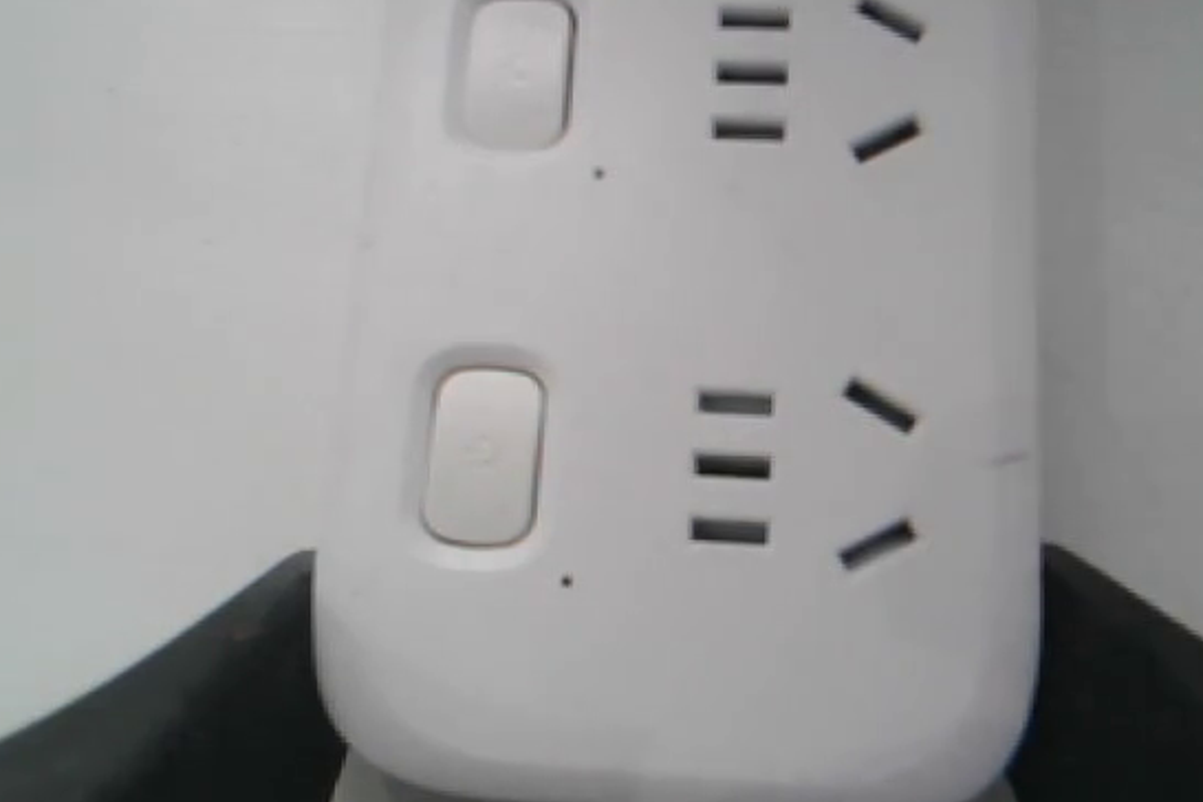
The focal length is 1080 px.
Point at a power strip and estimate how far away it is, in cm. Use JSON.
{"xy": [670, 631], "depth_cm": 9.7}
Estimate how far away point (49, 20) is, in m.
0.152
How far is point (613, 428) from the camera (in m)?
0.101
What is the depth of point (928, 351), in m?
0.101
